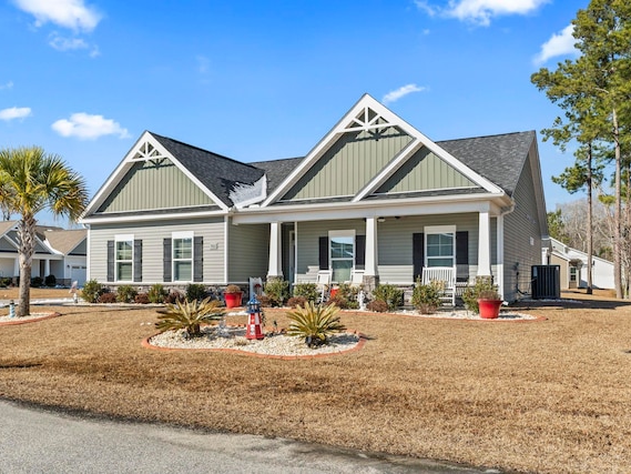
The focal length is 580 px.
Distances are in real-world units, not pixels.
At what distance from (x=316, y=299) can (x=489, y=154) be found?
27.9ft

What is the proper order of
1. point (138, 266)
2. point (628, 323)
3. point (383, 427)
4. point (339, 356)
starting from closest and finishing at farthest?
point (383, 427) < point (339, 356) < point (628, 323) < point (138, 266)

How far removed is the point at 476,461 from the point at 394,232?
14.8 m

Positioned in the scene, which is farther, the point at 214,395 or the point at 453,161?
the point at 453,161

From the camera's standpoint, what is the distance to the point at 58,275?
164ft

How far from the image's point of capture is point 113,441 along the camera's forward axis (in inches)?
237

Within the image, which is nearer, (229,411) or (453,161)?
(229,411)

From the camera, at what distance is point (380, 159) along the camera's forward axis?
1977cm

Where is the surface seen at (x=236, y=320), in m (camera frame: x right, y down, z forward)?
(-2.06, 2.17, 15.19)

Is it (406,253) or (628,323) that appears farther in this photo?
(406,253)

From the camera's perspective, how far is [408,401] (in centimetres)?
759

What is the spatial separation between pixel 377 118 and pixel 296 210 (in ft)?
13.7

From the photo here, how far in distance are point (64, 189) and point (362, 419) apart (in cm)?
1422

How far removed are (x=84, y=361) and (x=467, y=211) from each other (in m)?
11.5

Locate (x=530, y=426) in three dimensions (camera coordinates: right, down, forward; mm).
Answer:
(2381, 2098, 6428)

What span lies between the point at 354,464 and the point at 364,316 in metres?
9.85

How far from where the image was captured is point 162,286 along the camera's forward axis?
21.7 metres

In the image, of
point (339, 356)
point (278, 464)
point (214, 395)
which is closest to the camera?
point (278, 464)

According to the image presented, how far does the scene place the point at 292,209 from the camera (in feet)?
65.3

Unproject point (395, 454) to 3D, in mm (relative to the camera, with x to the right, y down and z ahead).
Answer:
(773, 2102, 5618)

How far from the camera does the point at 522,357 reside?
10.2m

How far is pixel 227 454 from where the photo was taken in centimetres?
557

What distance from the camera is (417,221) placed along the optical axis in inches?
774
